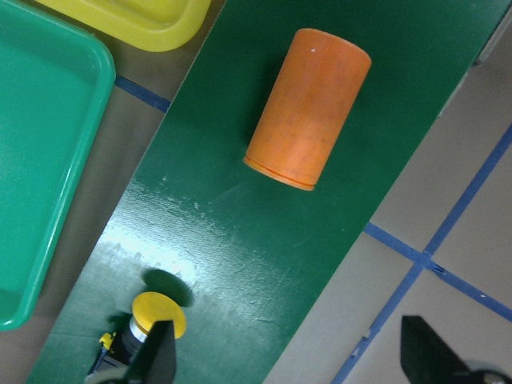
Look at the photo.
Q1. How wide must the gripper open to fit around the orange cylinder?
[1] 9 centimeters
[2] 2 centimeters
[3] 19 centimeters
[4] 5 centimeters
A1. 4

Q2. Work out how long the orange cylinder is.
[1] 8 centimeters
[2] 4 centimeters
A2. 1

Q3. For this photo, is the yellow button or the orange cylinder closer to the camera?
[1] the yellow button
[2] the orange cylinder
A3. 2

